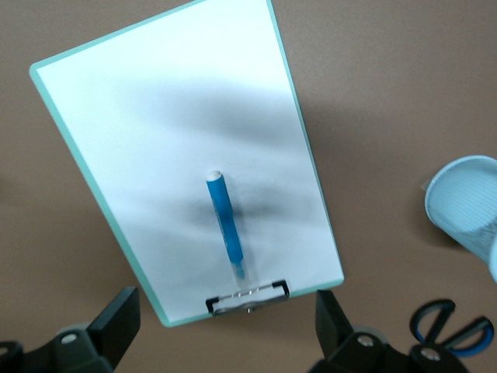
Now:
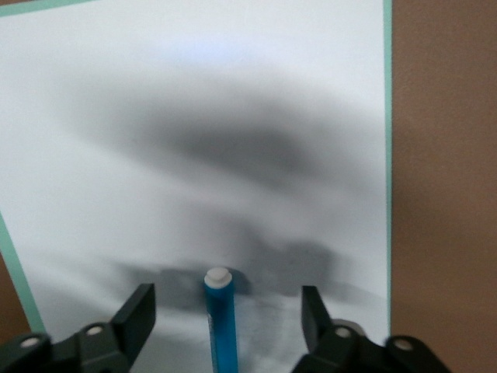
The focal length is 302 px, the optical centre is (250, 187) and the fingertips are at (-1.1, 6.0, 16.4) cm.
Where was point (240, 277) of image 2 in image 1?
[226, 175]
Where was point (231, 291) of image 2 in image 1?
[223, 181]
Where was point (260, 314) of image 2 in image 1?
[243, 197]
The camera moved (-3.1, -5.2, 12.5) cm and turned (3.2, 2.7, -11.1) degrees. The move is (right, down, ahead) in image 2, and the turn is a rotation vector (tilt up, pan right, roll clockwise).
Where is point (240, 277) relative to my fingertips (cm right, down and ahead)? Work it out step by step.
Match in image 1: (226, 175)
Lens distortion: small
Corrected for the turn = (226, 175) rotated by (-3.2, -2.7, 11.1) degrees = (213, 186)
Shift in y = 186 - 277 = -91 px
Pixels from centre = 186 - 187 = -1 px
Depth = (focal length * move down - pixels from centre * move ahead) / shift = (302 * (-5.2) - (-1) * 12.5) / (-91) = (-1570.4 - (-12.5)) / (-91) = -1557.9 / (-91) = 17.1 cm
Right of the camera = (x - centre x) * depth / focal length = (240 - 250) * 17.1 / 302 = -0.6 cm
Down from the camera = (y - centre y) * depth / focal length = (277 - 187) * 17.1 / 302 = 5.1 cm
From the fingertips = (right, down, depth) - fingertips = (-0.6, 5.1, 17.1) - (-1.1, 6.0, 16.4) = (0.5, -0.9, 0.7) cm
Between the fingers? maybe
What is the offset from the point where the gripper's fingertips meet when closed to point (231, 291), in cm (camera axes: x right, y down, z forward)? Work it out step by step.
Match in image 1: (223, 181)
Lens distortion: small
Corrected for the turn = (223, 181) rotated by (-3.2, -2.7, 11.1) degrees = (209, 191)
Shift in y = 191 - 291 = -100 px
Pixels from centre = 191 - 187 = 4 px
Depth = (focal length * move down - pixels from centre * move ahead) / shift = (302 * (-5.2) - 4 * 12.5) / (-100) = (-1570.4 - 50) / (-100) = -1620.4 / (-100) = 16.2 cm
Right of the camera = (x - centre x) * depth / focal length = (231 - 250) * 16.2 / 302 = -1.0 cm
Down from the camera = (y - centre y) * depth / focal length = (291 - 187) * 16.2 / 302 = 5.6 cm
From the fingertips = (right, down, depth) - fingertips = (-1.0, 5.6, 16.2) - (-1.1, 6.0, 16.4) = (0.1, -0.4, -0.2) cm
Between the fingers? yes
